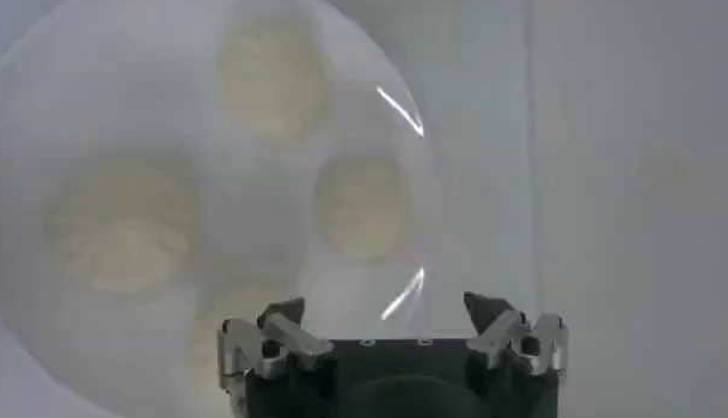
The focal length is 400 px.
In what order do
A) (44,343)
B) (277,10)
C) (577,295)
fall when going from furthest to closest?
(577,295)
(277,10)
(44,343)

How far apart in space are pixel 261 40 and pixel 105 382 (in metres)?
0.250

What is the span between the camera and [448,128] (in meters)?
0.397

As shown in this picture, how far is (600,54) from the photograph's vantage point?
39.4 centimetres

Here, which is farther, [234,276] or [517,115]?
[517,115]

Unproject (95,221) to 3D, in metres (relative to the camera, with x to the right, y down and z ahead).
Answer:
(-0.166, 0.008, 0.244)

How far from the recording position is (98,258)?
245 mm

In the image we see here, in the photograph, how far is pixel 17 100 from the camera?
222mm

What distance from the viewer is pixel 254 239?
0.293m

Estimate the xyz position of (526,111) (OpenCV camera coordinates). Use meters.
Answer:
(0.190, -0.114, 0.459)

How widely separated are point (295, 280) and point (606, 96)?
1.144 feet

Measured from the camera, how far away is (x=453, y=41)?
0.404 metres

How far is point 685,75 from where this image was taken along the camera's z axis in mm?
332

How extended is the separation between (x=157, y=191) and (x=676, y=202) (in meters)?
0.413

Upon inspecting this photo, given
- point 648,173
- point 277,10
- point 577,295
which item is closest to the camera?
point 277,10

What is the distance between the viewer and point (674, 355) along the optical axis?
333 millimetres

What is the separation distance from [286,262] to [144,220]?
10.1 centimetres

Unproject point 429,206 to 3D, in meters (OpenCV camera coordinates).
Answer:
(0.062, -0.003, 0.373)

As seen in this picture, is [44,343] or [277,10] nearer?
[44,343]

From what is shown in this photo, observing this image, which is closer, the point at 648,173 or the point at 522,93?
the point at 648,173

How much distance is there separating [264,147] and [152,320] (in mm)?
141

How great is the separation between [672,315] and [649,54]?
23.5 cm

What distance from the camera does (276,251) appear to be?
11.84 inches
